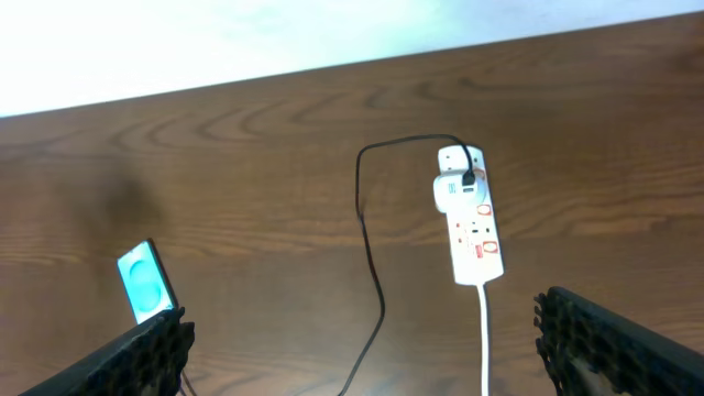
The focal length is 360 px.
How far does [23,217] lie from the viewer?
0.725 metres

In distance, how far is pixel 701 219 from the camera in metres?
0.477

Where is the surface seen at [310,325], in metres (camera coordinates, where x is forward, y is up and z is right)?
(0.531, -0.192, -0.056)

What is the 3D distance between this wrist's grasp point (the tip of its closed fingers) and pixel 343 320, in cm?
45.4

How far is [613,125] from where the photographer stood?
544 mm

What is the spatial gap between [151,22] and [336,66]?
320 mm

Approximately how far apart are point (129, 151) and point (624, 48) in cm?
92.6

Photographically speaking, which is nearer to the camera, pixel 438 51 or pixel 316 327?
pixel 316 327

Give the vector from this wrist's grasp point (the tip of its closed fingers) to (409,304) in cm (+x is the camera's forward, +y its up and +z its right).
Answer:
(41.7, -12.0, 8.8)

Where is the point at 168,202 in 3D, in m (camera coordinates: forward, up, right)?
(0.661, -0.013, -0.334)

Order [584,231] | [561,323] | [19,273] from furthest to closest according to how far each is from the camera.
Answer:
[19,273], [584,231], [561,323]

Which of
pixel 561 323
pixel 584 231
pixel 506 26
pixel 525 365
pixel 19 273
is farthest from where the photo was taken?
pixel 19 273

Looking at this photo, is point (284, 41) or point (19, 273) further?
point (19, 273)

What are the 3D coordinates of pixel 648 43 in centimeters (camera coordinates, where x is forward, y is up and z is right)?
(57.7, 24.9, 48.9)

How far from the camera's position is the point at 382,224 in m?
0.560

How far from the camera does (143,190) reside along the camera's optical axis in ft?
2.241

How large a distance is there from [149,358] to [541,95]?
2.143 ft

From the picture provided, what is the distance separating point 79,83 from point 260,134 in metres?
0.403

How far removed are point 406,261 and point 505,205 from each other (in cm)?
17.1

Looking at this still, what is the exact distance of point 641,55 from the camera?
22.54 inches

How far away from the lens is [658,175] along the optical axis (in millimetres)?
507

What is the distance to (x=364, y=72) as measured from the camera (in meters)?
0.667

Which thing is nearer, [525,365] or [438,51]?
[525,365]

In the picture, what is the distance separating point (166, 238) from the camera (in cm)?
63.6

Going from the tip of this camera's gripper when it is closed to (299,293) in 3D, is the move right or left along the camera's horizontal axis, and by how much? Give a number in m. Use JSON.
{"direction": "left", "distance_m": 0.075}

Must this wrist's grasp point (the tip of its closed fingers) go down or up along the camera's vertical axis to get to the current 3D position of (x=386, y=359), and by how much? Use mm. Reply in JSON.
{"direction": "down", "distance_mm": 192}
